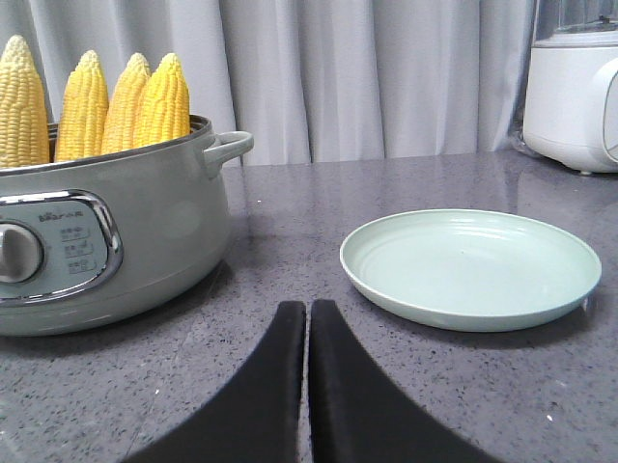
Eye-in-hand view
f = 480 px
### how far left right up down to get on the corn @ column 84, row 105
In centimeters, please.
21.5cm left and 0.4cm up

### Quick sanity check: is the pot @ column 108, row 235 closer than 14cm to the end effector tips? (Y/N)
N

### You're trying to reach the light green plate. Move left or right?
Right

### If we only count the gripper's forward direction, how far is the corn @ column 84, row 105 from the fingertips (centimeters)?
Approx. 38.1cm

